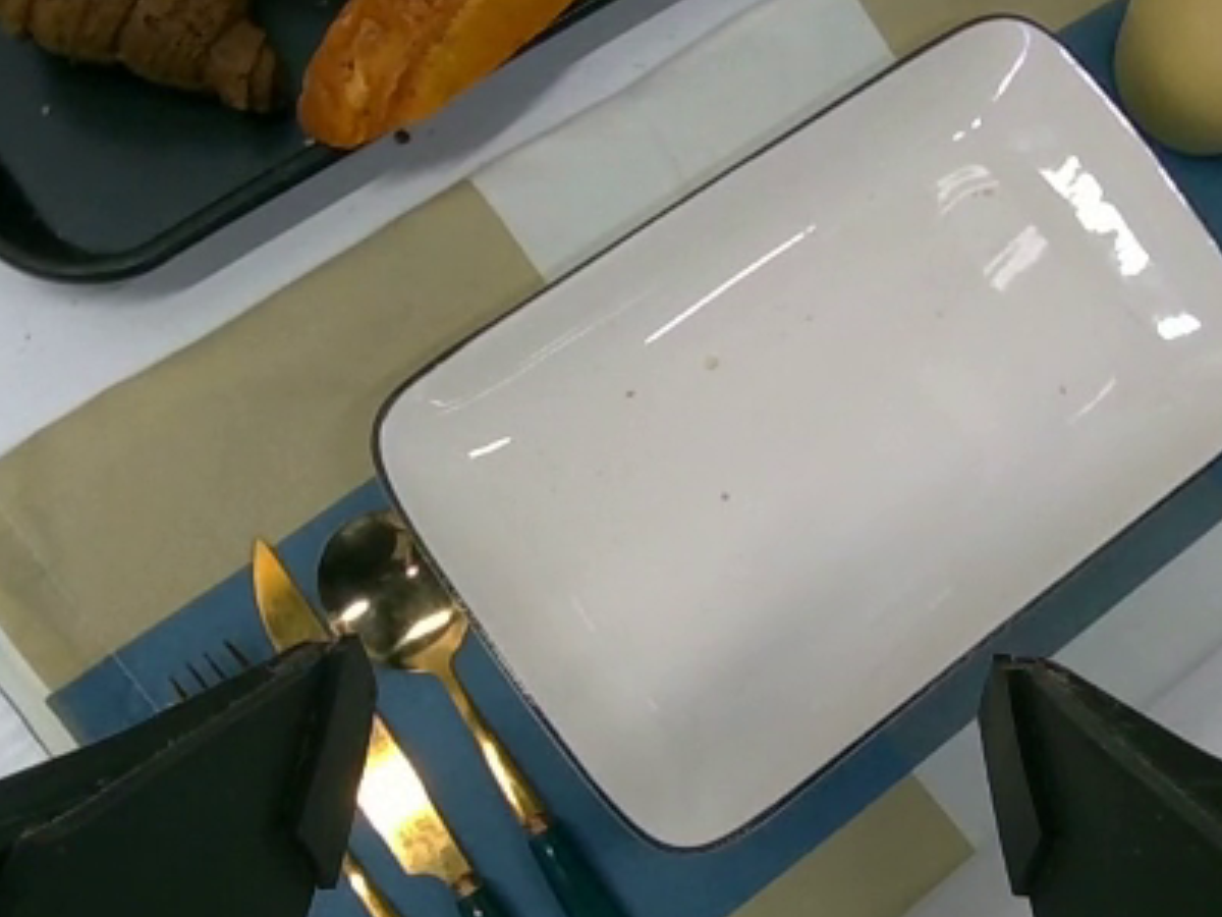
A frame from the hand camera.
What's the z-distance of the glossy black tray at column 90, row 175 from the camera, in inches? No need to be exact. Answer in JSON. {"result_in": 14}
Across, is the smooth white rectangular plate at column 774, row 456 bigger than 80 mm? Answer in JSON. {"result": true}
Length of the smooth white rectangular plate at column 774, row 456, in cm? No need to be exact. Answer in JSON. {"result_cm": 25}
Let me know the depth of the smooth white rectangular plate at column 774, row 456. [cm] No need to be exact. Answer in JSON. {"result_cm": 36}
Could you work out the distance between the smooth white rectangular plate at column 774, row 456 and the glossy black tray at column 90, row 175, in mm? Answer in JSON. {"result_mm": 217}
